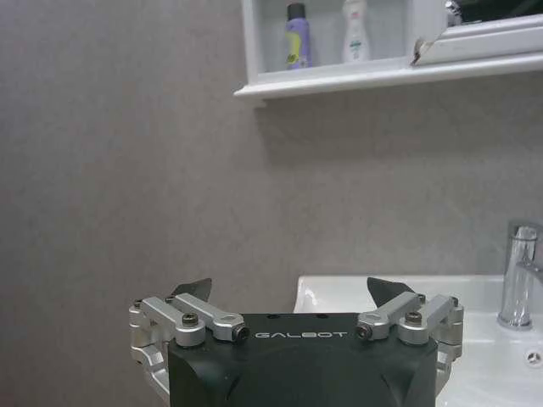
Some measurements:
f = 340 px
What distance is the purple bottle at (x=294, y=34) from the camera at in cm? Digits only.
59.2
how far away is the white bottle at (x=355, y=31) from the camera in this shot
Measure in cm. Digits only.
57.8
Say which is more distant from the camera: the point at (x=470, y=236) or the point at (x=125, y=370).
point at (x=125, y=370)
